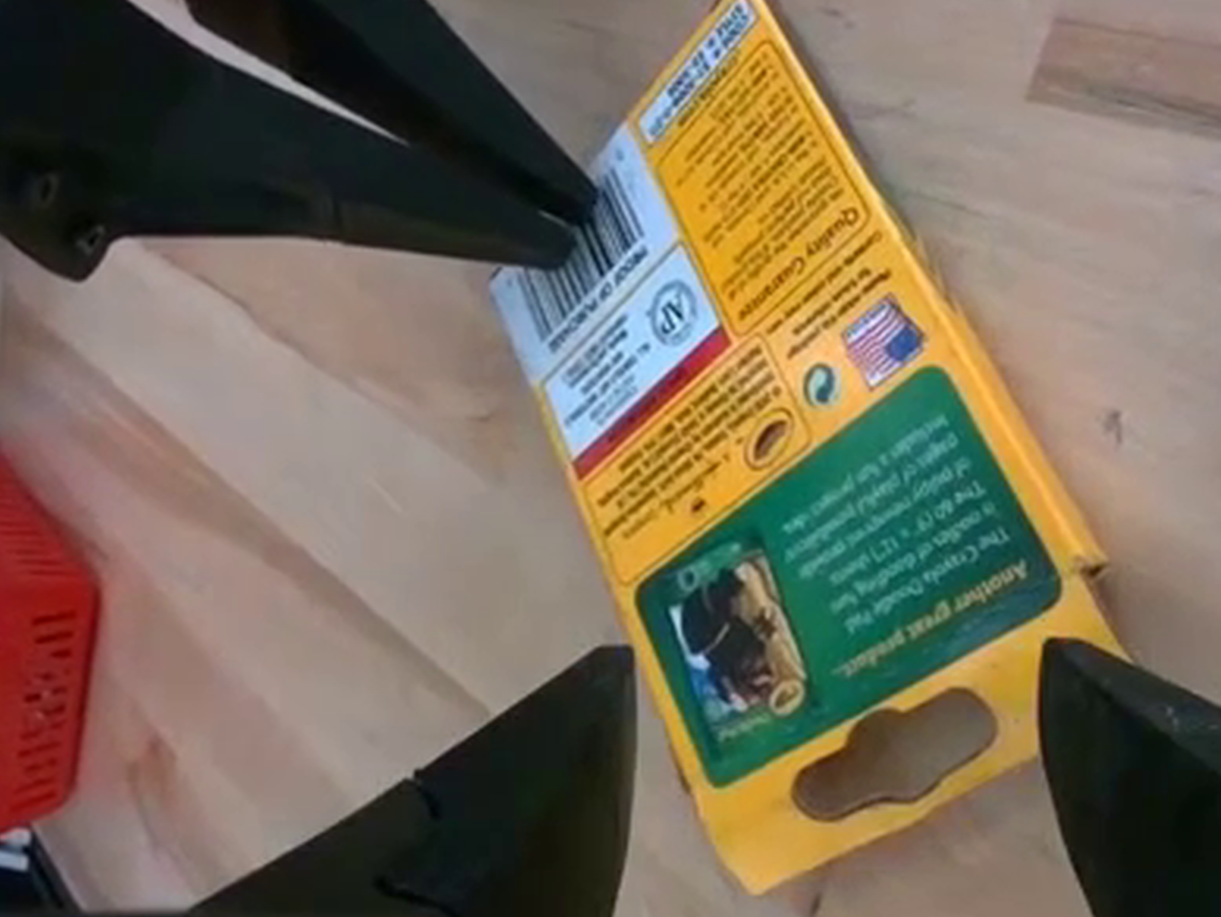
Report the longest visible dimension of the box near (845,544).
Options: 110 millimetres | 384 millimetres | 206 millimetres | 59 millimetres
110 millimetres
